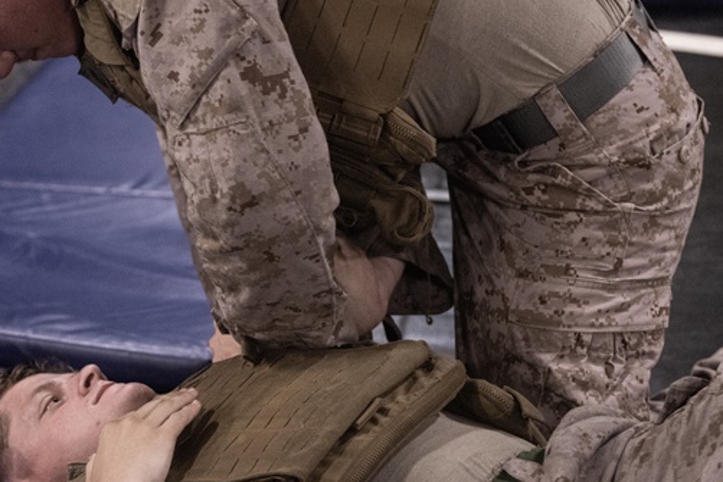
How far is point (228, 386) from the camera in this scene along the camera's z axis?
6.88ft

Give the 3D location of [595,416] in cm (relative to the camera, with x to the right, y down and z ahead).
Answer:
(31, 23, 200)

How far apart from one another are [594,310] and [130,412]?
68 cm

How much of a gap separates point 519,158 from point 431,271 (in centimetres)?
26

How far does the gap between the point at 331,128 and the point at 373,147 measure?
0.06 metres

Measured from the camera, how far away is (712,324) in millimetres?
3077

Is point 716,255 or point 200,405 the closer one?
point 200,405

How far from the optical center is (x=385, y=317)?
2.29 meters

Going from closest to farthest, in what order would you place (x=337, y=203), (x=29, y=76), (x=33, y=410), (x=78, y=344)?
(x=337, y=203), (x=33, y=410), (x=78, y=344), (x=29, y=76)

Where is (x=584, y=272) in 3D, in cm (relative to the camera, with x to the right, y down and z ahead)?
(33, 5, 223)

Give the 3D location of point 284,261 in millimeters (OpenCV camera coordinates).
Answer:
(-96, 25, 1905)

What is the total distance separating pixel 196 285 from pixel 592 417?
1.29 meters

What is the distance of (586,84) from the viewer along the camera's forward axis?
2.12 m

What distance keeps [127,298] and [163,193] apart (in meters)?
0.49

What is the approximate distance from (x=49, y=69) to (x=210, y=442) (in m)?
2.36

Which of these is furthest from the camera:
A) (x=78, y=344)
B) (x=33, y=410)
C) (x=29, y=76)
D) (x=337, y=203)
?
(x=29, y=76)

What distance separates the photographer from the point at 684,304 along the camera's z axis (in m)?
3.16

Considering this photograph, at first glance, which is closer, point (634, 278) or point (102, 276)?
point (634, 278)

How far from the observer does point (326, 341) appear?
2.08 m

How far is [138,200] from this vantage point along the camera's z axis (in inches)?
136

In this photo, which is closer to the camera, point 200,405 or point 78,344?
point 200,405

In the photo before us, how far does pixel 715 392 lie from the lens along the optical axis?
1.91 m

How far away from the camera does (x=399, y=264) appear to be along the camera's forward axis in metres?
2.24
